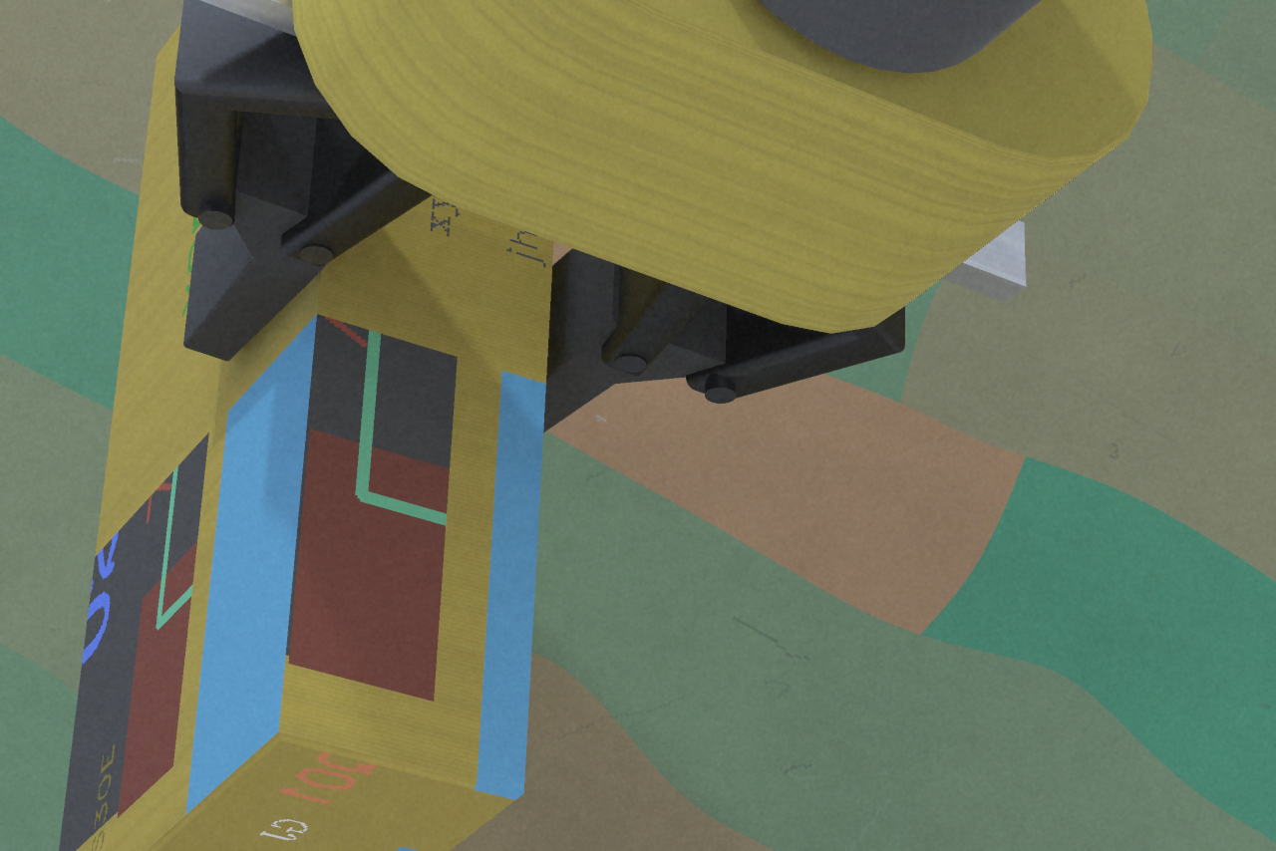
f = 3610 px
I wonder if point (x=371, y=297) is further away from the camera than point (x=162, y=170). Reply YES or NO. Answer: NO
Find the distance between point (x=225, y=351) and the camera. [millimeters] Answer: 513 mm
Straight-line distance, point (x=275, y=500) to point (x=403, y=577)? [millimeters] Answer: 21 mm
